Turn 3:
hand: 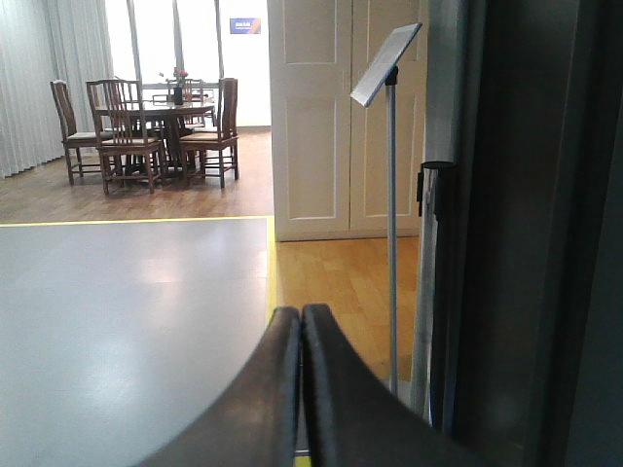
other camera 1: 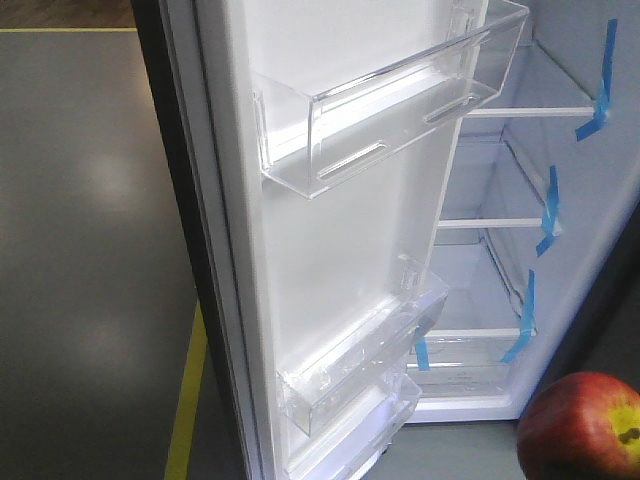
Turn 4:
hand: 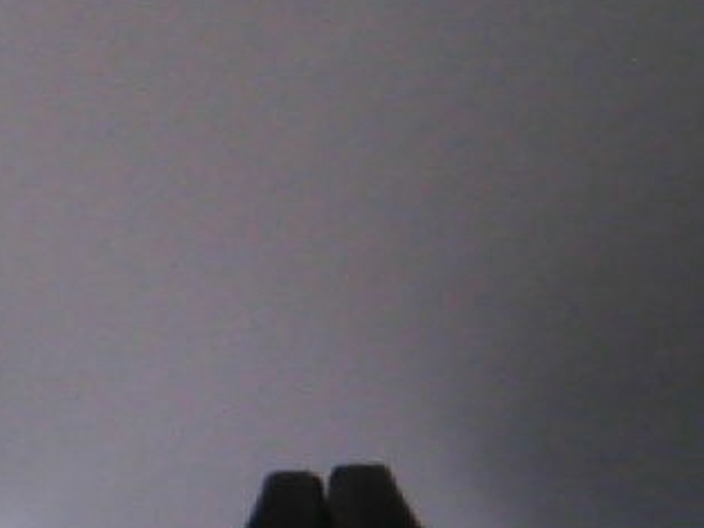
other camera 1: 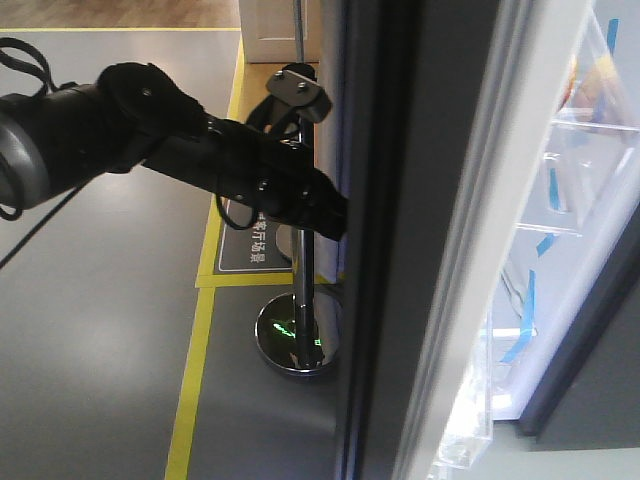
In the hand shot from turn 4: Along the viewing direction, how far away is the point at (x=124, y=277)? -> Maybe 0.23 meters.
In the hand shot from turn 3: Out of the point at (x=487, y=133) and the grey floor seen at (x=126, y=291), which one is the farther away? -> The grey floor seen at (x=126, y=291) is further away.
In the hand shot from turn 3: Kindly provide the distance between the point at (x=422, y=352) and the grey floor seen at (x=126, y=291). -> Just about 1.73 meters.
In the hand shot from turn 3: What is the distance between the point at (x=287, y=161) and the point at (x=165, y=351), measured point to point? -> I get 1.29 meters.
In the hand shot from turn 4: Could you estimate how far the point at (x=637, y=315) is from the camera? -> About 0.11 meters.
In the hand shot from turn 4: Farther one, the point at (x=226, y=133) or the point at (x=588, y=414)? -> The point at (x=226, y=133) is deeper.
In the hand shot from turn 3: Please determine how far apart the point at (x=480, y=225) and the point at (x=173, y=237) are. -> Around 2.44 meters, point to point.
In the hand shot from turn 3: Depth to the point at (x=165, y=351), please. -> Around 1.91 meters.
